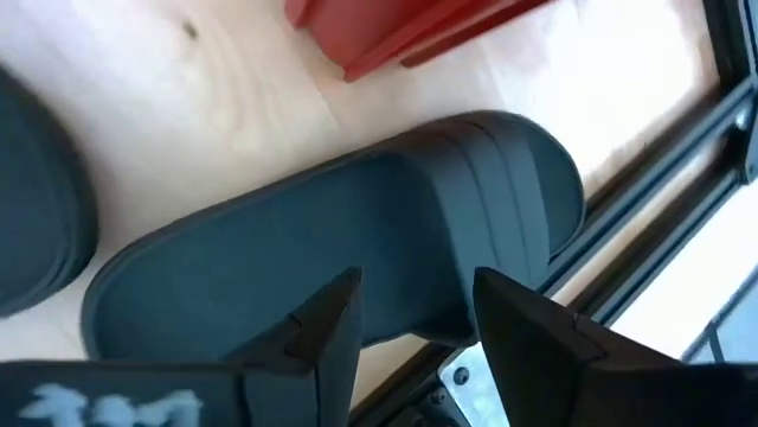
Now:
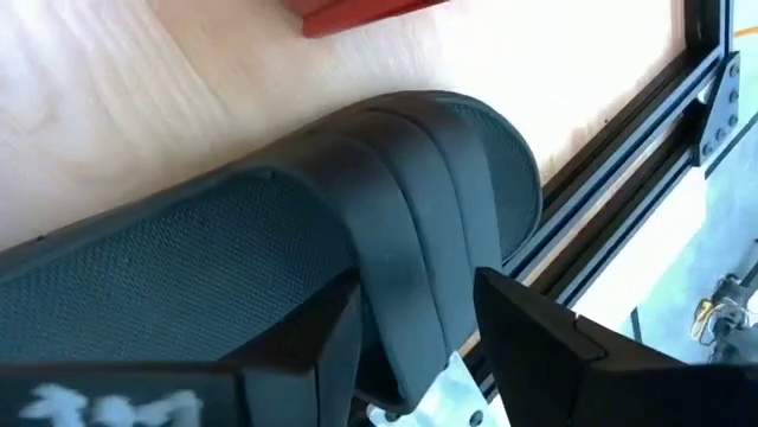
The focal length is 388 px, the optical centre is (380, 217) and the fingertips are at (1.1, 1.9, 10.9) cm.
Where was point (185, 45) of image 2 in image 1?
[319, 82]
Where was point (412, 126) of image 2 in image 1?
[479, 131]
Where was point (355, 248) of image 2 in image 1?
[443, 213]
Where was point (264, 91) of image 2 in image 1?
[367, 112]
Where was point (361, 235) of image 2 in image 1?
[447, 203]
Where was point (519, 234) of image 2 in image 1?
[567, 231]
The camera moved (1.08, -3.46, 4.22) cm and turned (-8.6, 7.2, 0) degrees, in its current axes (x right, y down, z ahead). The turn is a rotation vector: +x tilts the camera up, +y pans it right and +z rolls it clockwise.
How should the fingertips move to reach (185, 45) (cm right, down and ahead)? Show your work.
Same point in image 1: (319, 82)
Lens distortion: small
Without the rotation = (319, 82) rotated by (8.6, -7.2, 0) degrees = (262, 7)
Shift in x = 262 - 185 = 77 px
Pixels from centre = 262 - 380 = -118 px
Depth = (focal length × move right - pixels from centre × move ahead) / shift = (388 × 1.08 - (-118) × 4.22) / 77 = (419.04 - (-497.96)) / 77 = 917 / 77 = 11.9 cm
Right of the camera = (x - centre x) × depth / focal length = (185 - 380) × 11.9 / 388 = -6.0 cm
Down from the camera = (y - centre y) × depth / focal length = (45 - 217) × 11.9 / 388 = -5.3 cm
From the fingertips = (right, down, depth) - fingertips = (-6.0, -5.3, 11.9) - (1.1, 1.9, 10.9) = (-7.1, -7.2, 1.0) cm
Between the fingers? no
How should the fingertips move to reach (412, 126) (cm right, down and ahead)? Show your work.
Same point in image 1: (479, 131)
Lens distortion: small
Without the rotation = (479, 131) rotated by (8.6, -7.2, 0) degrees = (432, 70)
Shift in y = 70 - 126 = -56 px
Pixels from centre = 70 - 217 = -147 px
Depth = (focal length × move down - pixels from centre × move ahead) / shift = (388 × (-3.46) - (-147) × 4.22) / (-56) = (-1342.48 - (-620.34)) / (-56) = -722.14 / (-56) = 12.9 cm
Right of the camera = (x - centre x) × depth / focal length = (412 - 380) × 12.9 / 388 = 1.1 cm
Down from the camera = (y - centre y) × depth / focal length = (126 - 217) × 12.9 / 388 = -3.0 cm
From the fingertips = (right, down, depth) - fingertips = (1.1, -3.0, 12.9) - (1.1, 1.9, 10.9) = (0.0, -4.9, 2.0) cm
Between the fingers? no
